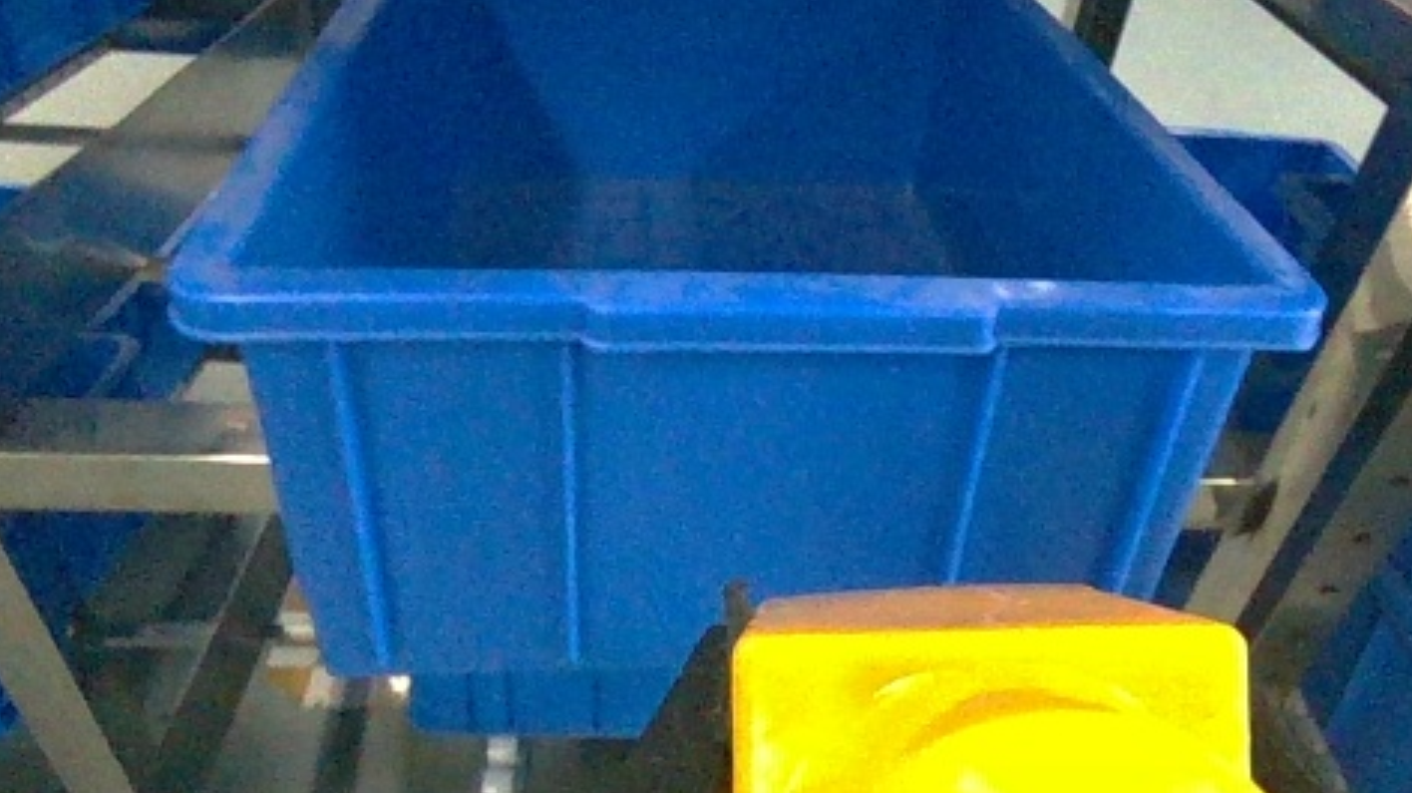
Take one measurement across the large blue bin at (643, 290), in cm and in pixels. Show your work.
Physical span ≈ 34.8 cm
Edge pixels: (175, 300), (1302, 277)
Apparent span = √((1302 − 175)² + (300 − 277)²) = 1127 px
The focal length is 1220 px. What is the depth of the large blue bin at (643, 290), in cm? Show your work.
Distance = focal length × physical span / apparent span = 1220 × 34.8 / 1127 = 37.7 cm
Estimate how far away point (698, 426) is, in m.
0.387
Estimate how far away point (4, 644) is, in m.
0.645
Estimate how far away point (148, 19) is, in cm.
112.1
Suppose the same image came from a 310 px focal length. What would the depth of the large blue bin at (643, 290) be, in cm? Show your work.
Distance = focal length × physical span / apparent span = 310 × 34.8 / 1127 = 9.6 cm
